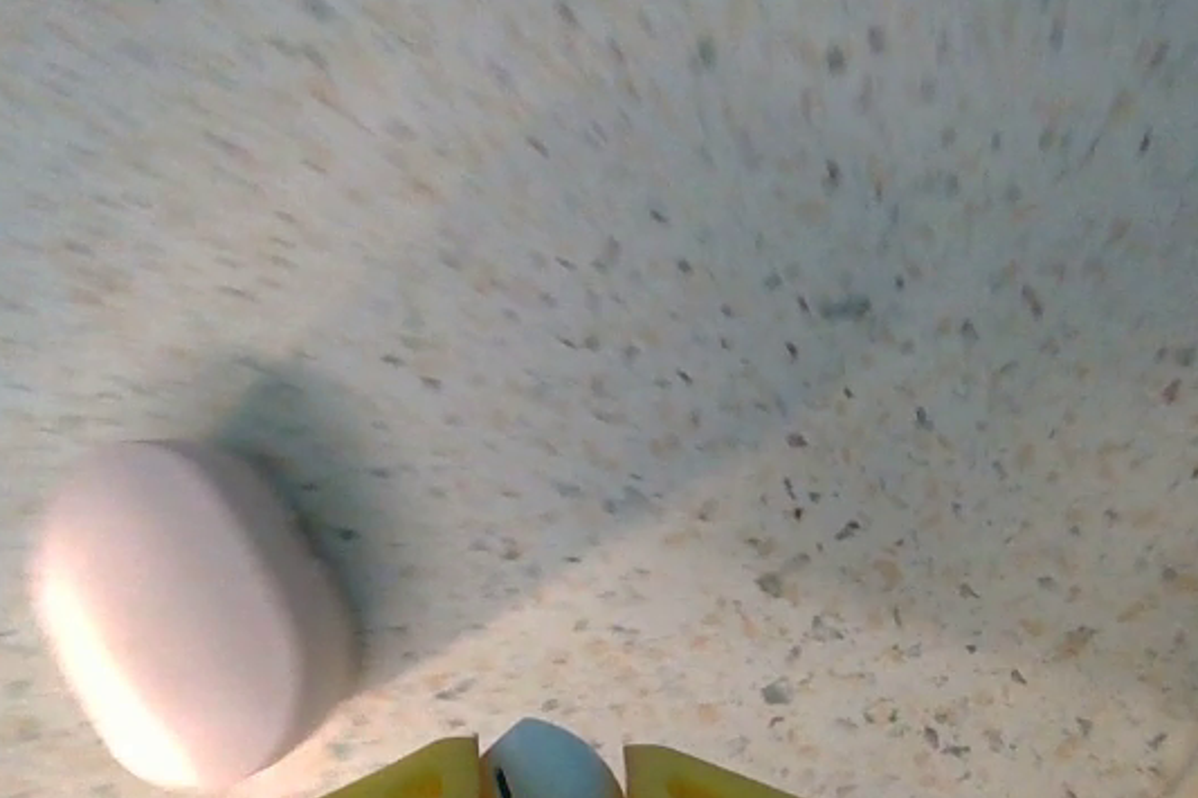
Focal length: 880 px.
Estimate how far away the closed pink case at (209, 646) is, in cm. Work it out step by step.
Actual size ≈ 5.8 cm
Edge pixels: (88, 456), (280, 758)
Size in pixels = sqrt((280 - 88)^2 + (758 - 456)^2) = 358 px
Depth = focal length * actual size / size in pixels = 880 * 5.8 / 358 = 14.3 cm
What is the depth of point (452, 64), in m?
0.15
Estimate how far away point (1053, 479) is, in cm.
12.8
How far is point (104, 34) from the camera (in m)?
0.17
